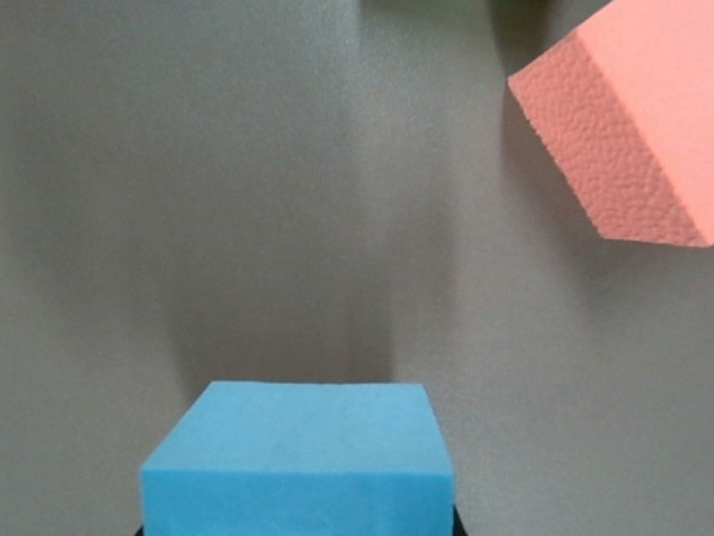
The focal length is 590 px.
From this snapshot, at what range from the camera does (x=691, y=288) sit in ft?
0.655

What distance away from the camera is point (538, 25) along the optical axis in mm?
192

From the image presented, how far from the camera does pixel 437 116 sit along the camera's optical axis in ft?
0.634

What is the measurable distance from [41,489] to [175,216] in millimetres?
108

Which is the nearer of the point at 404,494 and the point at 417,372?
the point at 404,494

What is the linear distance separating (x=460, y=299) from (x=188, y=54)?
0.118 metres

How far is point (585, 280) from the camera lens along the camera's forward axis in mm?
199

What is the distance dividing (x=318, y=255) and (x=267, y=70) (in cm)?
6.1

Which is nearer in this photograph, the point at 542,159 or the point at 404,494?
the point at 404,494

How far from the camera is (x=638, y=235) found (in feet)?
0.557

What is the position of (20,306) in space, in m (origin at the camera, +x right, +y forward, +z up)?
(-0.113, 0.195, -0.013)

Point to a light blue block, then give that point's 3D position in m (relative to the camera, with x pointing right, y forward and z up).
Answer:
(294, 520), at (-0.012, 0.107, -0.047)

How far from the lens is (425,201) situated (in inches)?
7.69

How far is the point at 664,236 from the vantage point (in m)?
0.156

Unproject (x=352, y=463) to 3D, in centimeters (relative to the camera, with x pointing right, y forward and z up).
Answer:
(-0.1, 11.1, -3.8)

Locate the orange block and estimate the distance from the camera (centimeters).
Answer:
[693,118], 13.6 centimeters

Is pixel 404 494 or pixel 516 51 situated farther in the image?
pixel 516 51

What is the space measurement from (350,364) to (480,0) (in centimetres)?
12.4

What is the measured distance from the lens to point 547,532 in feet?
0.675
